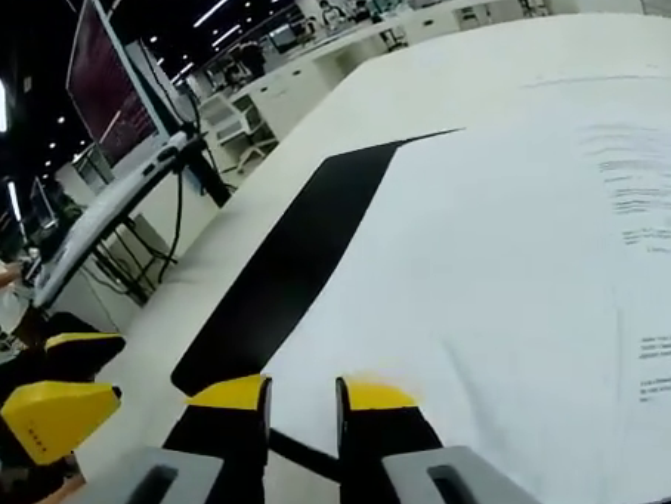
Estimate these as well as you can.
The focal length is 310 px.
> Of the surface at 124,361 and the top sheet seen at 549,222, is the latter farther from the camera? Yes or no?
No.
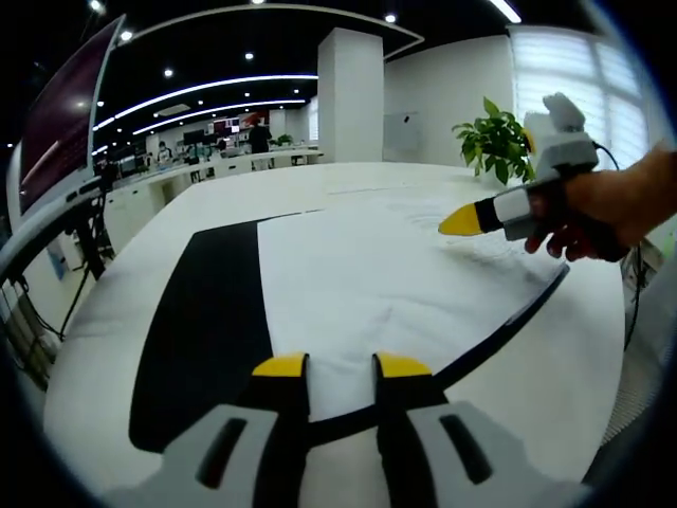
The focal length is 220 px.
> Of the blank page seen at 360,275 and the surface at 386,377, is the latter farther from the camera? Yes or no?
No.
